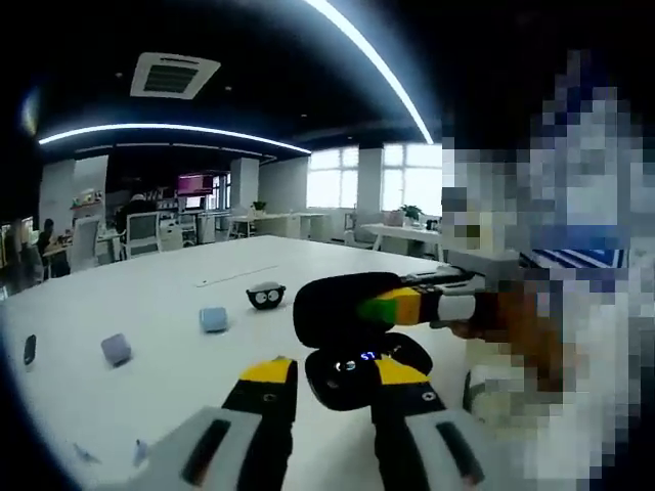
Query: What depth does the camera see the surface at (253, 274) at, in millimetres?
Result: 600 mm
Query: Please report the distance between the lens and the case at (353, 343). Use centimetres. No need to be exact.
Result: 15 cm
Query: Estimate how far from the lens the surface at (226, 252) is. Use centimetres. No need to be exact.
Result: 87 cm
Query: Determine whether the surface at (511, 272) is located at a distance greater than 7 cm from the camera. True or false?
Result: true
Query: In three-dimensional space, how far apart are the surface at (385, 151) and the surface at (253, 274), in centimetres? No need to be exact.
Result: 487 cm
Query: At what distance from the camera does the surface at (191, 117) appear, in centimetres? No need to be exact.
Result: 245 cm
